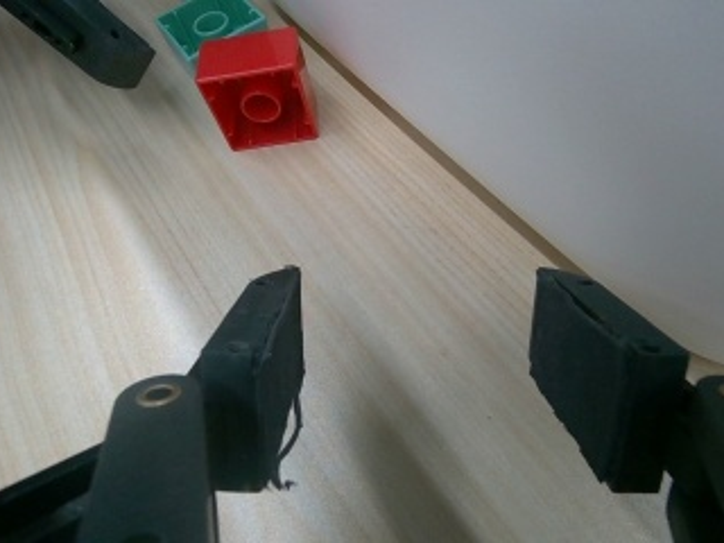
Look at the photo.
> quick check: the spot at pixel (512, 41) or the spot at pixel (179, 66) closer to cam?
the spot at pixel (512, 41)
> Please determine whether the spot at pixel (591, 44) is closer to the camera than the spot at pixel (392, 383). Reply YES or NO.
YES
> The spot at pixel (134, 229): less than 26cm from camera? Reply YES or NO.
YES
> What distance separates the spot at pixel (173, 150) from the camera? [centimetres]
~18.2cm
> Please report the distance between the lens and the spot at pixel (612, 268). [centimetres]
~11.8cm
